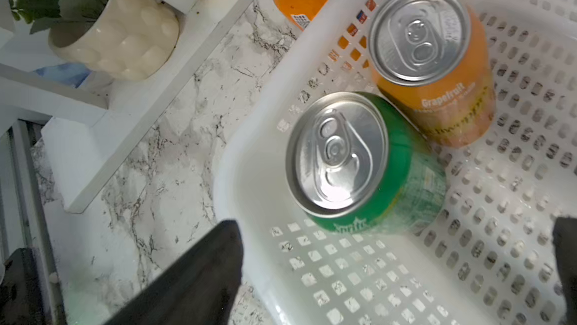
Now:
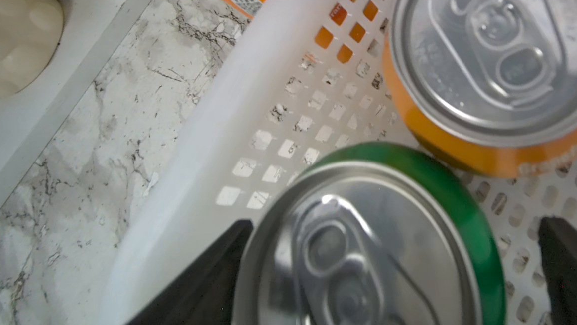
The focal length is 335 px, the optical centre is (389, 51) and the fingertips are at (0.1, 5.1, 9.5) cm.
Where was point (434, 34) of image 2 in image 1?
[388, 36]
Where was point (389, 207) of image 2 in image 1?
[358, 114]
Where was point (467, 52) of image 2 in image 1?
[401, 45]
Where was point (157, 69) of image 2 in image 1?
[237, 68]
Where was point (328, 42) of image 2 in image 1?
[345, 45]
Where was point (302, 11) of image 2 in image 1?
[332, 26]
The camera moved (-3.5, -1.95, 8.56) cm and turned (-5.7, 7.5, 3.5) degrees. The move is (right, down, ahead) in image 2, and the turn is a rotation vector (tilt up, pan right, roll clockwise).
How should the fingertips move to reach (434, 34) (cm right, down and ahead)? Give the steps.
Same point in image 1: (388, 36)
Lens distortion: small
With the camera's turn undone = (388, 36) rotated by (5.7, -7.5, -3.5) degrees = (342, 3)
Disparity in x = 342 - 434 = -92 px
Pixels from centre = 342 - 389 = -47 px
Depth = (focal length * move right - pixels from centre * move ahead) / disparity = (335 * (-3.5) - (-47) * 8.56) / (-92) = (-1172.5 - (-402.32)) / (-92) = -770.18 / (-92) = 8.4 cm
Right of the camera = (x - centre x) * depth / focal length = (434 - 389) * 8.4 / 335 = 1.1 cm
Down from the camera = (y - centre y) * depth / focal length = (34 - 51) * 8.4 / 335 = -0.4 cm
From the fingertips = (right, down, depth) - fingertips = (1.1, -0.4, 8.4) - (0.1, 5.1, 9.5) = (1.0, -5.5, -1.1) cm
Between the fingers? no
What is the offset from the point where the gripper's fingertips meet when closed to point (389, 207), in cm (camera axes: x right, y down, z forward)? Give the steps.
Same point in image 1: (358, 114)
Lens distortion: small
With the camera's turn undone = (358, 114) rotated by (5.7, -7.5, -3.5) degrees = (317, 84)
Disparity in y = 84 - 207 = -123 px
Pixels from centre = 84 - 51 = 33 px
Depth = (focal length * move down - pixels from centre * move ahead) / disparity = (335 * (-1.95) - 33 * 8.56) / (-123) = (-653.25 - 282.48) / (-123) = -935.73 / (-123) = 7.6 cm
Right of the camera ≈ 0.0 cm
Down from the camera ≈ 3.3 cm
From the fingertips = (right, down, depth) - fingertips = (0.0, 3.3, 7.6) - (0.1, 5.1, 9.5) = (-0.1, -1.8, -1.9) cm
Between the fingers? no
